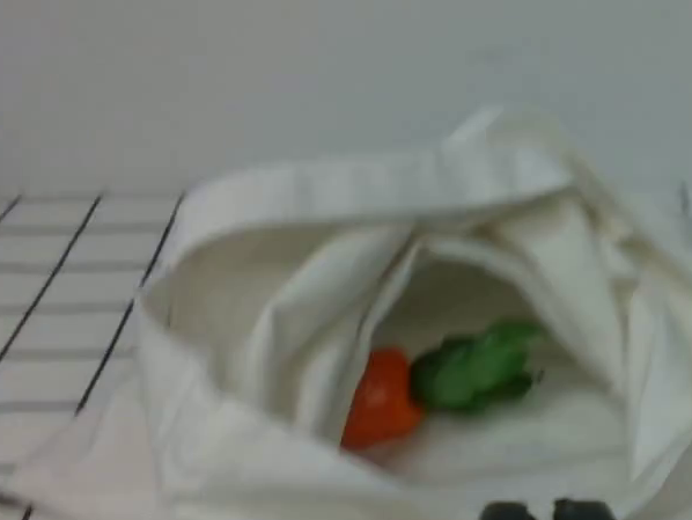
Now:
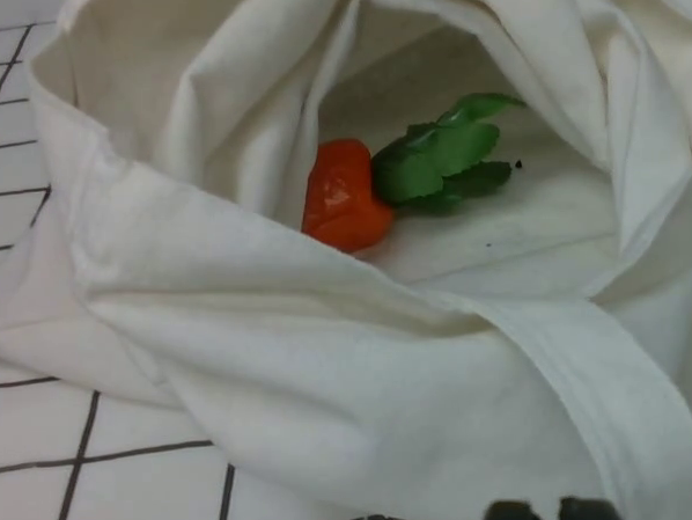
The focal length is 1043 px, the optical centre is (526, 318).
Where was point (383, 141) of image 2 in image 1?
[420, 346]
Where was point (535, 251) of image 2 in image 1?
[552, 463]
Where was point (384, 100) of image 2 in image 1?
[429, 311]
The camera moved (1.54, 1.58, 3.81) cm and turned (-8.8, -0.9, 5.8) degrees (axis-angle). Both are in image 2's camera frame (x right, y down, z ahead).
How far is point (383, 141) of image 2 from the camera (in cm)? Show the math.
Match in image 1: (420, 346)
Lens distortion: small
Without the rotation = (420, 346) rotated by (8.8, 0.9, -5.8) degrees = (431, 195)
Disparity in y = 195 - 141 = 54 px
Pixels from centre = 195 - 318 = -123 px
Depth = (focal length × move down - pixels from centre × move ahead) / disparity = (1043 × 1.58 - (-123) × 3.81) / 54 = (1647.94 - (-468.63)) / 54 = 2116.57 / 54 = 39.2 cm
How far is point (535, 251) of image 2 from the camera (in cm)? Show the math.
Match in image 1: (552, 463)
Lens distortion: small
Without the rotation = (552, 463) rotated by (8.8, 0.9, -5.8) degrees = (574, 298)
Disparity in y = 298 - 251 = 47 px
Pixels from centre = 298 - 318 = -20 px
Depth = (focal length × move down - pixels from centre × move ahead) / disparity = (1043 × 1.58 - (-20) × 3.81) / 47 = (1647.94 - (-76.2)) / 47 = 1724.14 / 47 = 36.7 cm
